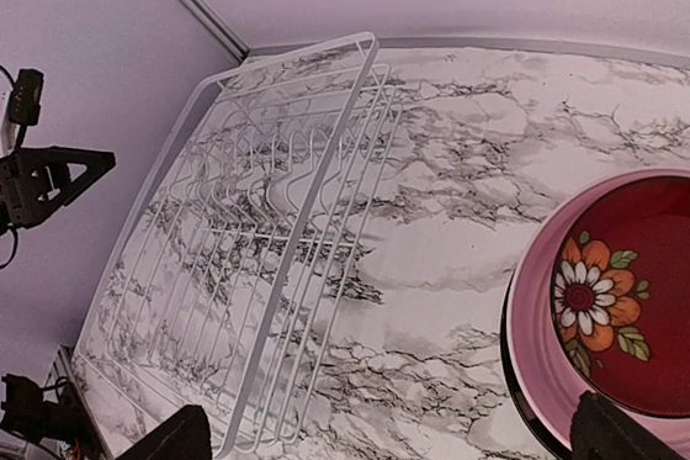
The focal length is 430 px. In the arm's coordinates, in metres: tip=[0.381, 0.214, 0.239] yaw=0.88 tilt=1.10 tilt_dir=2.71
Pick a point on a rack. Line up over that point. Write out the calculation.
Rack: at (217, 301)
Where the gripper would land: (527, 442)
Error right in the image ≈ -0.345 m
Error up in the image ≈ 0.170 m
Image right, in the arm's axes = (cos(yaw), sin(yaw)) = (cos(0.88), sin(0.88)) = (0.637, 0.771)
Image up, in the arm's axes = (-sin(yaw), cos(yaw)) = (-0.771, 0.637)
Move = error right × image right + error up × image up = -0.345 × (0.637, 0.771) + 0.170 × (-0.771, 0.637) = (-0.351, -0.158) m
New position = tip + move = (0.381, 0.214) + (-0.351, -0.158) = (0.030, 0.056) m
Distance to move = √((-0.351)² + (-0.158)²) = 0.385 m
Already lined up (within 0.02 m)? 0.385 ≥ 0.02, so no
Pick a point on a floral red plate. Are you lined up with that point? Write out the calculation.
Floral red plate: at (669, 283)
Where the gripper would land: (527, 442)
Error right in the image ≈ 0.112 m
Error up in the image ≈ 0.077 m
Image right, in the arm's axes = (cos(yaw), sin(yaw)) = (cos(0.88), sin(0.88)) = (0.637, 0.771)
Image up, in the arm's axes = (-sin(yaw), cos(yaw)) = (-0.771, 0.637)
Move = error right × image right + error up × image up = 0.112 × (0.637, 0.771) + 0.077 × (-0.771, 0.637) = (0.012, 0.135) m
New position = tip + move = (0.381, 0.214) + (0.012, 0.135) = (0.393, 0.349) m
Distance to move = √(0.012² + 0.135²) = 0.136 m
Lined up (within 0.02 m)? 0.136 ≥ 0.02, so no
